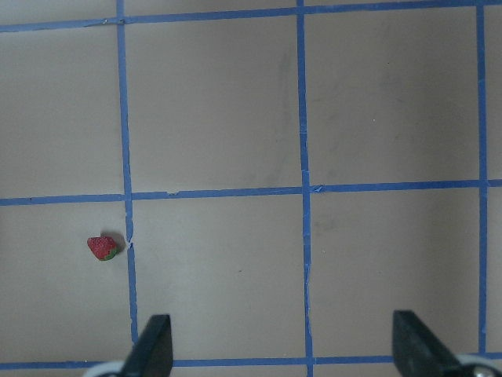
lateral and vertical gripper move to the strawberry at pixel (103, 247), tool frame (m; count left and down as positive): +0.21, +0.05
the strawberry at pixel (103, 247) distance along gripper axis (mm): 311
